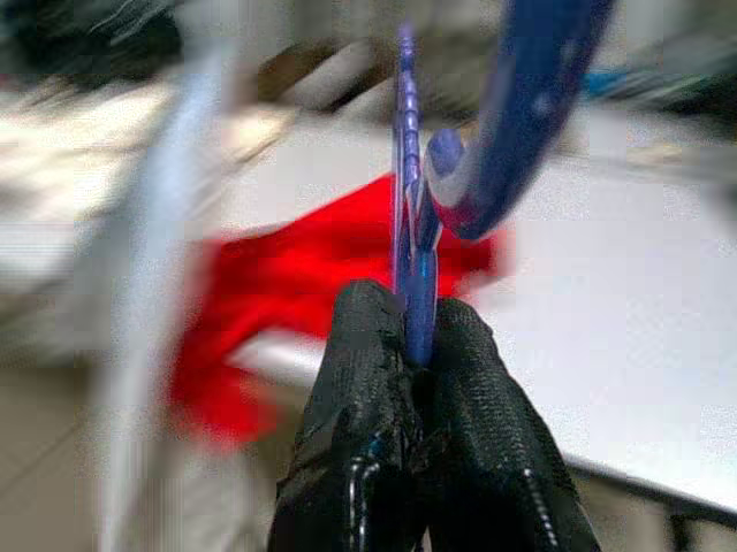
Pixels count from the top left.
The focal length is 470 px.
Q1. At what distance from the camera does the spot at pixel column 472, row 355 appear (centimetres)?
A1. About 7 centimetres.

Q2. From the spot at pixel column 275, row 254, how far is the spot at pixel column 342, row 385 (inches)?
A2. About 15 inches.

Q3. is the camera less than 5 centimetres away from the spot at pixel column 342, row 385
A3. No.

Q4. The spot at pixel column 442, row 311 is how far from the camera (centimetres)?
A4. About 9 centimetres.

